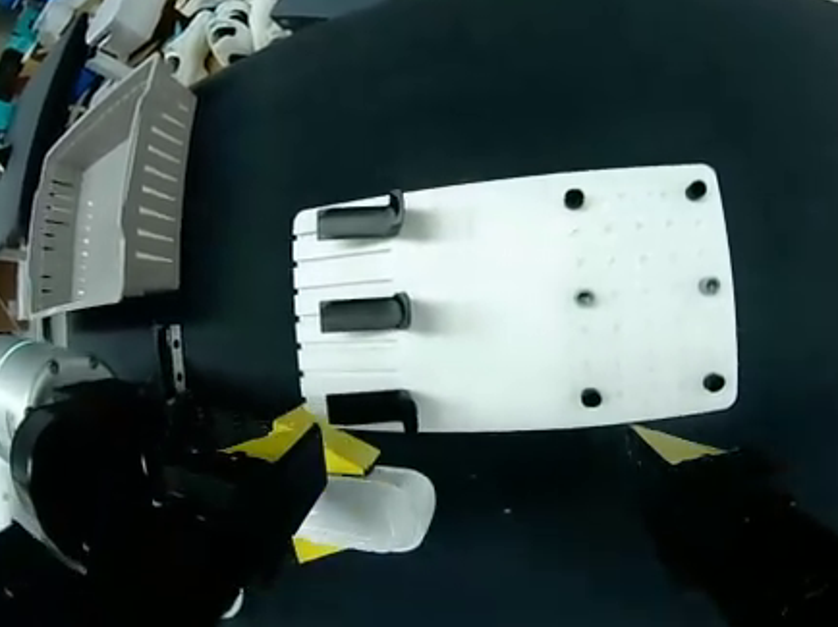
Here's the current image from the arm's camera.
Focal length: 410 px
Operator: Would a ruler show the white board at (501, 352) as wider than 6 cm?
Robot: Yes
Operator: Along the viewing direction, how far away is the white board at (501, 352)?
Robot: Maybe 247 mm.
